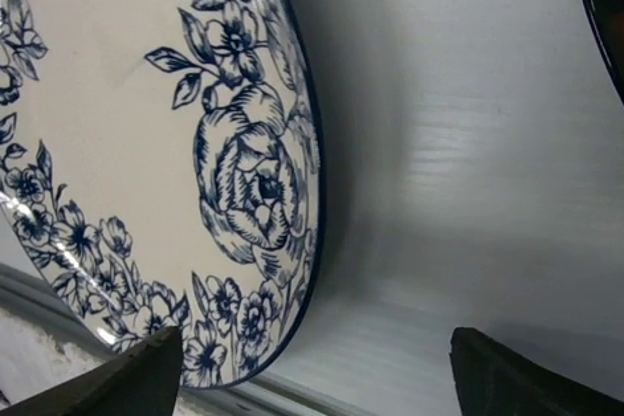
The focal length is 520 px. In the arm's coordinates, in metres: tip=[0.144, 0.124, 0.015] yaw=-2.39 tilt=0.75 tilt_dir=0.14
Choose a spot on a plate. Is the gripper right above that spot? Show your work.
Plate: pixel (134, 78)
Spot straight below the gripper: (373, 298)
Gap right in the image ≈ -0.110 m
Gap up in the image ≈ 0.063 m
Image right, in the arm's axes = (cos(yaw), sin(yaw)) = (cos(-2.39), sin(-2.39)) = (-0.731, -0.683)
Image up, in the arm's axes = (-sin(yaw), cos(yaw)) = (0.683, -0.731)
Move = gap right × image right + gap up × image up = -0.110 × (-0.731, -0.683) + 0.063 × (0.683, -0.731) = (0.123, 0.029) m
New position = tip + move = (0.144, 0.124) + (0.123, 0.029) = (0.267, 0.153) m
Distance to move = √(0.123² + 0.029²) = 0.126 m
Lined up (within 0.02 m)? 0.126 ≥ 0.02, so no
